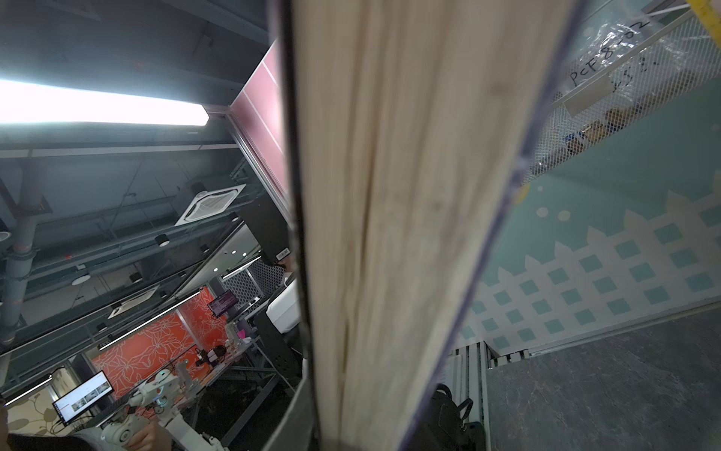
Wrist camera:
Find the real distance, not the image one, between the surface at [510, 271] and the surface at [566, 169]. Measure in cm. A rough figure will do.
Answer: Just about 23 centimetres.
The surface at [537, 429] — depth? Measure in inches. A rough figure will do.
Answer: The depth is 16 inches.
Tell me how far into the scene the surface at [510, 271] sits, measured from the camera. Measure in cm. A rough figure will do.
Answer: Somewhere near 58 centimetres.
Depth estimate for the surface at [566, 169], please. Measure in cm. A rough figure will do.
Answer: 49 centimetres.
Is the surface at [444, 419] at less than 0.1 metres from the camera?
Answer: yes
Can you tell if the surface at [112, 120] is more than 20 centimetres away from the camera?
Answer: yes
